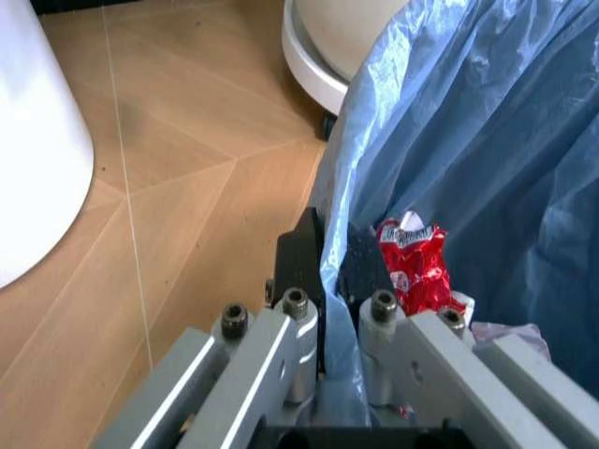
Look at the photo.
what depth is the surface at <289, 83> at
27.1 inches
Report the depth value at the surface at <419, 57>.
5.2 inches
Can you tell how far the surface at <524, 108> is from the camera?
7.2 inches
